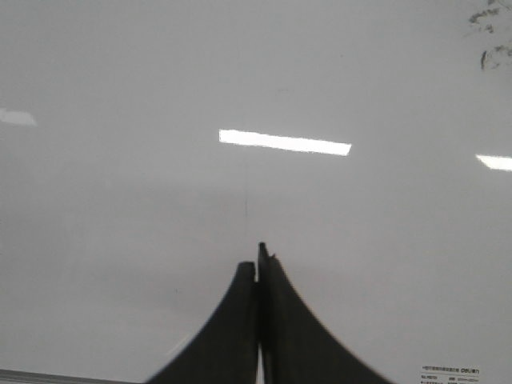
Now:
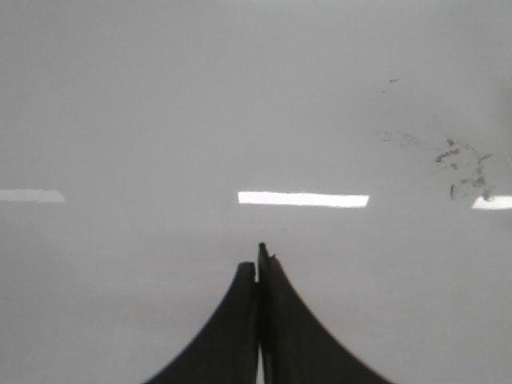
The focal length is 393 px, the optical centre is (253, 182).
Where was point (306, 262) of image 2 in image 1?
[302, 131]
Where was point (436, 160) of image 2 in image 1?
[470, 20]
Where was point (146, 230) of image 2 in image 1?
[109, 79]
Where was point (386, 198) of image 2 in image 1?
[406, 62]
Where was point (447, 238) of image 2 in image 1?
[471, 113]
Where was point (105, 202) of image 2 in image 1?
[58, 40]
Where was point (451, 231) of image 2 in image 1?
[476, 106]
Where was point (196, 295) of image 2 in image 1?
[168, 161]
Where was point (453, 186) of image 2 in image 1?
[485, 52]
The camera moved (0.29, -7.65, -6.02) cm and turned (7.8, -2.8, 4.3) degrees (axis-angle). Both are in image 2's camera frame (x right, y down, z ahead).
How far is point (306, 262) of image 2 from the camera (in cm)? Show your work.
In image 1: (302, 131)
Lens distortion: small
Without the rotation = (302, 131) rotated by (-7.8, 2.8, -4.3) degrees = (319, 180)
Parallax in y = 180 - 262 = -82 px
Pixels from centre = 180 - 182 = -2 px
Depth = (focal length * move down - pixels from centre * move ahead) / parallax = (393 * (-7.65) - (-2) * (-6.02)) / (-82) = (-3006.45 - 12.04) / (-82) = -3018.49 / (-82) = 36.8 cm
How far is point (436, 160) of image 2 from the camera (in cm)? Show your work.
In image 1: (470, 20)
Lens distortion: small
Without the rotation = (470, 20) rotated by (-7.8, 2.8, -4.3) degrees = (474, 60)
Parallax in y = 60 - 160 = -100 px
Pixels from centre = 60 - 182 = -122 px
Depth = (focal length * move down - pixels from centre * move ahead) / parallax = (393 * (-7.65) - (-122) * (-6.02)) / (-100) = (-3006.45 - 734.44) / (-100) = -3740.89 / (-100) = 37.4 cm
